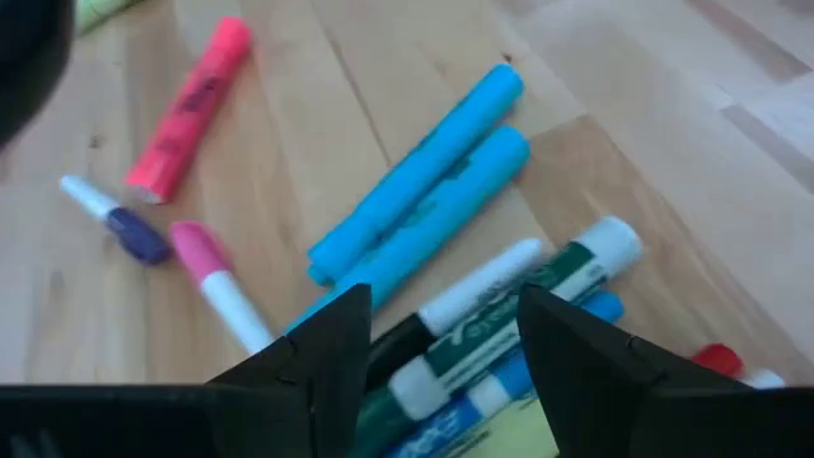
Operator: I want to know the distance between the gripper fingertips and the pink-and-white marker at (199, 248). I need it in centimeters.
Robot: 11.6cm.
